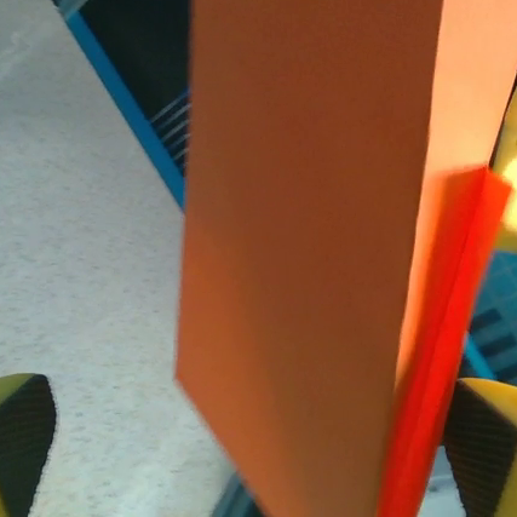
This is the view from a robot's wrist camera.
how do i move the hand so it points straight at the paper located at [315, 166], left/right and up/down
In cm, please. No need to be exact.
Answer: 1 right, then 4 up
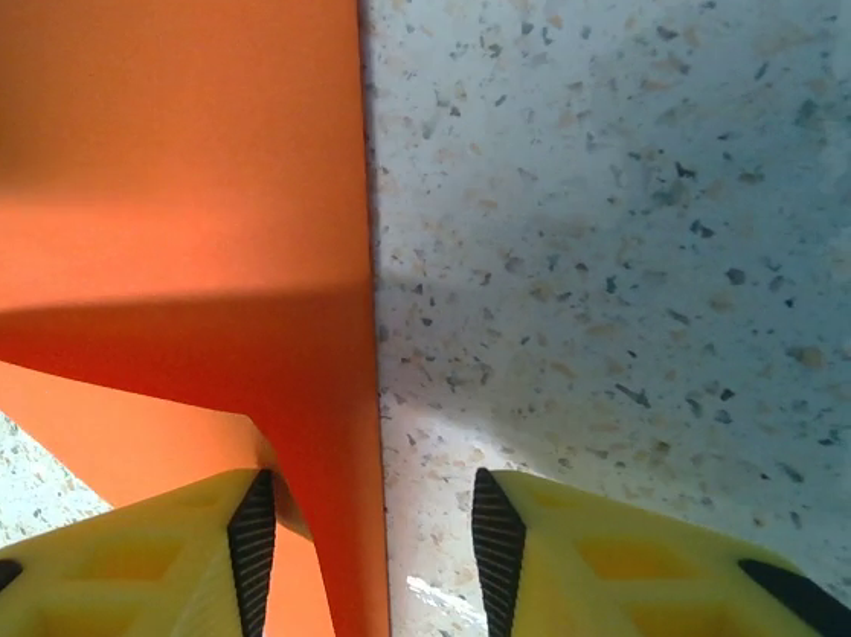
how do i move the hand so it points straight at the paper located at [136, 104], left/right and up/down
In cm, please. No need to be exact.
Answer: 4 left, then 5 up
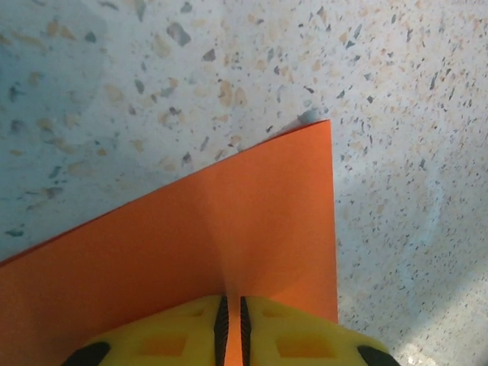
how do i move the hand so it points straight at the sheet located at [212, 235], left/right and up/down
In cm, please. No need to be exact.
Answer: 1 left, then 3 up
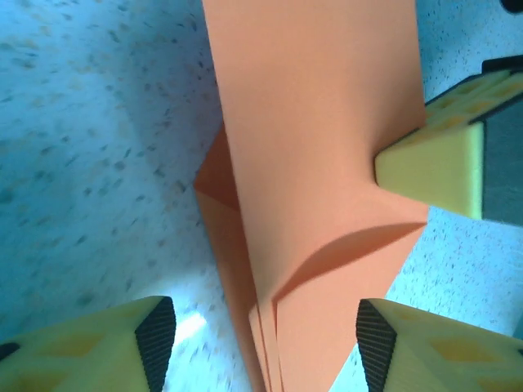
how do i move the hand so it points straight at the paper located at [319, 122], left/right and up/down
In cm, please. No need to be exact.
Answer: 2 right, then 5 up
